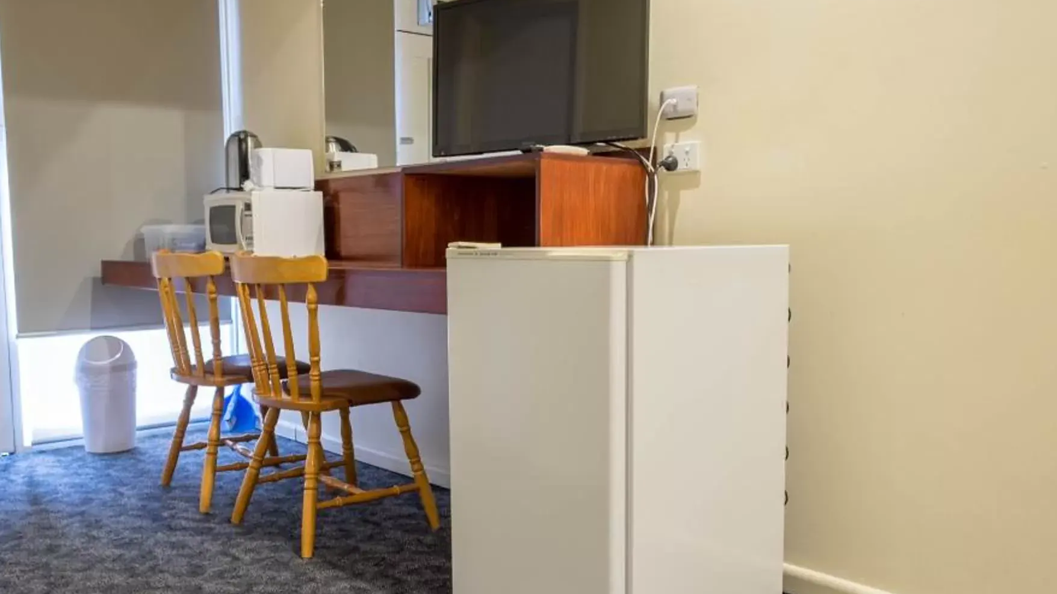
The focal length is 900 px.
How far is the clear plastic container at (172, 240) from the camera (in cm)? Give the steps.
Endpoints: (141, 241), (205, 232)
True size ≈ 25.5 cm
Size in the image = √((205 - 141)² + (241 - 232)²) = 65 px
Distance from the camera = focal length × true size / size in the image = 900 × 25.5 / 65 = 353.1 cm
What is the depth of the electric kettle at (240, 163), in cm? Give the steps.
Endpoints: (242, 129), (242, 189)
True size ≈ 24.4 cm
Size in the image = 189 - 129 = 60 px
Distance from the camera = focal length × true size / size in the image = 900 × 24.4 / 60 = 366.0 cm
